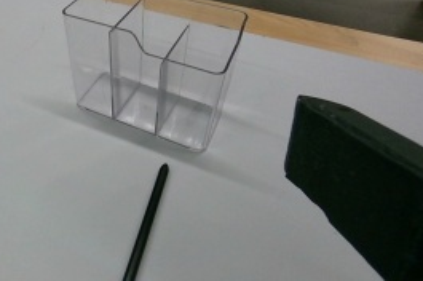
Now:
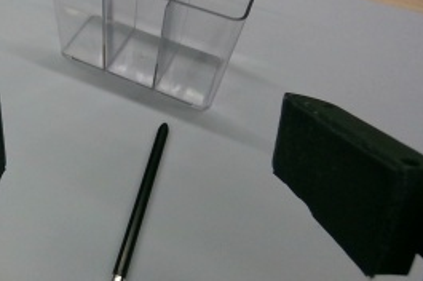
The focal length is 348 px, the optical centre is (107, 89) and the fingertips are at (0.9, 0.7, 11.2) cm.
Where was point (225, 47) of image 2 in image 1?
[212, 96]
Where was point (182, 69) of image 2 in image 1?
[182, 117]
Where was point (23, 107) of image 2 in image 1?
[41, 151]
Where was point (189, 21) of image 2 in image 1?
[186, 76]
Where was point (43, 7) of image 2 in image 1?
[62, 66]
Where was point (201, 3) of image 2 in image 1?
[192, 61]
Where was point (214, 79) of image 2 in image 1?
[208, 125]
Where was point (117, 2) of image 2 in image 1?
[122, 61]
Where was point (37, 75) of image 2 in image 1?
[55, 124]
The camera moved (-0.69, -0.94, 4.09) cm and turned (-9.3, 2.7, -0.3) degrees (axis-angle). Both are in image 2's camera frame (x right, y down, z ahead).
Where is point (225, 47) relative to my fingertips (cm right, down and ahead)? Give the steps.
In image 1: (212, 96)
Lens distortion: small
With the camera's turn undone = (212, 96) rotated by (9.3, -2.7, 0.3) degrees = (195, 40)
Shift in x = 195 − 225 = -30 px
Pixels from centre = 195 − 107 = 88 px
Depth = (focal length × move right − pixels from centre × move ahead) ÷ shift = (348 × (-0.69) − 88 × 4.09) ÷ (-30) = (-240.12 − 359.92) ÷ (-30) = -600.04 ÷ (-30) = 20.0 cm
Right of the camera = (x − centre x) × depth ÷ focal length = (225 − 107) × 20.0 ÷ 348 = 6.8 cm
Down from the camera = (y − centre y) × depth ÷ focal length = (47 − 89) × 20.0 ÷ 348 = -2.4 cm
From the fingertips = (right, down, depth) − fingertips = (6.8, -2.4, 20.0) − (0.9, 0.7, 11.2) = (5.9, -3.1, 8.8) cm
Would closing now pinch that exact spot? no
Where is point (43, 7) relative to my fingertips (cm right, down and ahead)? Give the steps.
In image 1: (62, 66)
Lens distortion: small
With the camera's turn undone = (62, 66) rotated by (9.3, -2.7, 0.3) degrees = (44, 7)
Shift in x = 44 − 43 = 1 px, too small to triangulate
Estimated depth ≈ 32.5 cm
Right of the camera = (x − centre x) × depth ÷ focal length = (43 − 107) × 32.5 ÷ 348 = -6.0 cm
Down from the camera = (y − centre y) × depth ÷ focal length = (7 − 89) × 32.5 ÷ 348 = -7.7 cm
From the fingertips = (right, down, depth) − fingertips = (-6.0, -7.7, 32.5) − (0.9, 0.7, 11.2) = (-6.9, -8.4, 21.3) cm
Would closing now pinch that exact spot? no
